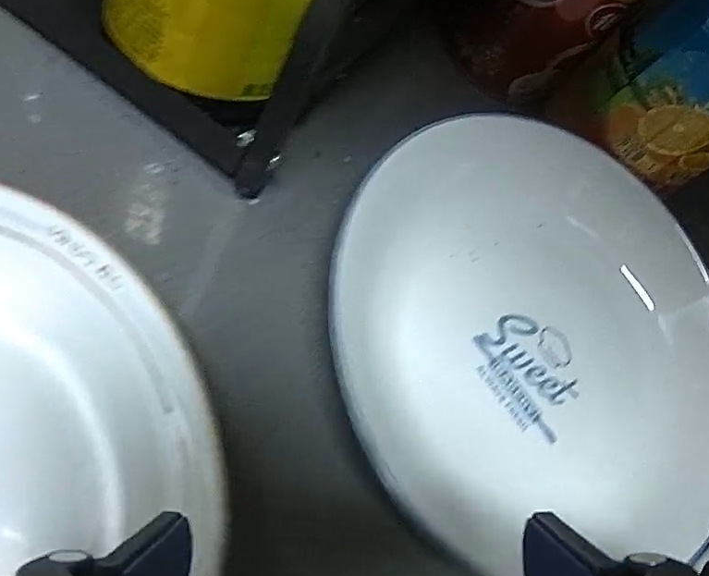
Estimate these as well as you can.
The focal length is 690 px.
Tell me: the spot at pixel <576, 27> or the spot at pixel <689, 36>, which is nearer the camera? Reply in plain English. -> The spot at pixel <689, 36>, I think.
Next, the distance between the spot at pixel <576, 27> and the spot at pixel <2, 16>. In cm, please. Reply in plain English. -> About 25.8 cm apart.
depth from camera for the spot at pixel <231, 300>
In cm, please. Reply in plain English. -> 25.1 cm or so.
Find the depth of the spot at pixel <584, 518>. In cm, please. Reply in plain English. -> Estimated at 25.6 cm.
